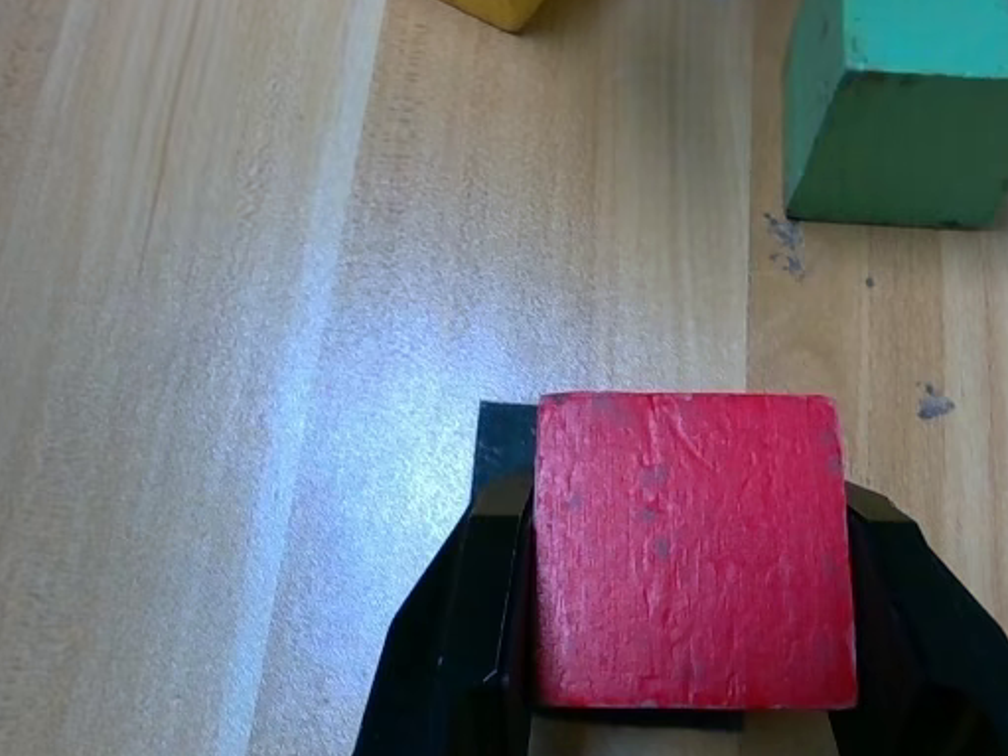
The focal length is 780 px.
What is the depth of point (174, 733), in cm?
13.0
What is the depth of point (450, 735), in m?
0.074
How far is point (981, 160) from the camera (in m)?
0.140
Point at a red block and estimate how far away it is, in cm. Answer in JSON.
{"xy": [693, 547], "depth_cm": 10.1}
